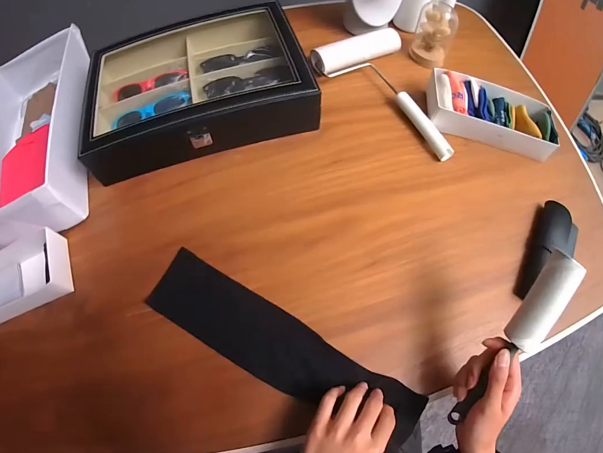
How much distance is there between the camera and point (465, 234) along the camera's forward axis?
45.4 cm

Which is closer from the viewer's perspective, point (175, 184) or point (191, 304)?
point (191, 304)

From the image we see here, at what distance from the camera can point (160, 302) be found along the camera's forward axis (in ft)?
1.331

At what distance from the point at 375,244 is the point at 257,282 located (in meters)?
0.156

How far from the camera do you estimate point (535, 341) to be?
27.1cm

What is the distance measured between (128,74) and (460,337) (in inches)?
26.82

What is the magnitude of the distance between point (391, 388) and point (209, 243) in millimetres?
288

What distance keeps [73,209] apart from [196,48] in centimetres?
33.1

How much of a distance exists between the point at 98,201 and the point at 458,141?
563 mm

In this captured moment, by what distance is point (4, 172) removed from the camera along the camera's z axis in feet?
1.484

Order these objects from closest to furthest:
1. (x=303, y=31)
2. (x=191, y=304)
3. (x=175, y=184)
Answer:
1. (x=191, y=304)
2. (x=175, y=184)
3. (x=303, y=31)

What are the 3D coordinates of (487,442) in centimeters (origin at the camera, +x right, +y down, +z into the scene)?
(20.5, 22.3, 28.3)

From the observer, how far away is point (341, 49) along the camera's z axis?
0.537 meters

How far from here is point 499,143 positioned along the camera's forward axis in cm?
47.9

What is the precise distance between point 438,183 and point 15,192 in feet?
2.192

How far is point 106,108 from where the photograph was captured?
499mm

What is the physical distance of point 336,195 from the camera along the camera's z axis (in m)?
0.462

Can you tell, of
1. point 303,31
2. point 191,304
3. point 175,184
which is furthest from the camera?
point 303,31

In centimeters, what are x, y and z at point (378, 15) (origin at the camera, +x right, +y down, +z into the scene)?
(13.7, -36.7, 51.7)

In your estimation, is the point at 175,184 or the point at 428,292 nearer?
the point at 428,292

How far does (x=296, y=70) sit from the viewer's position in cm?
44.6

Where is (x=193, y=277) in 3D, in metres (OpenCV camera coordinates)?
(-0.135, 0.063, 0.421)
